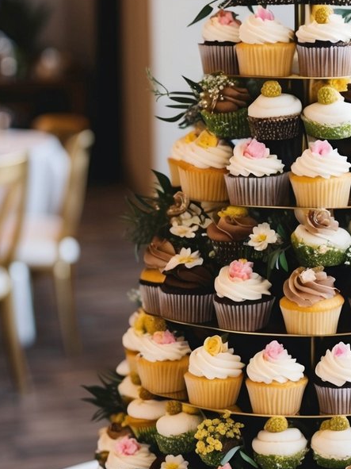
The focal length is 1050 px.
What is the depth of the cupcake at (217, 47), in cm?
227.7
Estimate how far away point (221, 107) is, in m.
2.25
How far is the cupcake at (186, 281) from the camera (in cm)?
220.3
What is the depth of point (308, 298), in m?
2.10
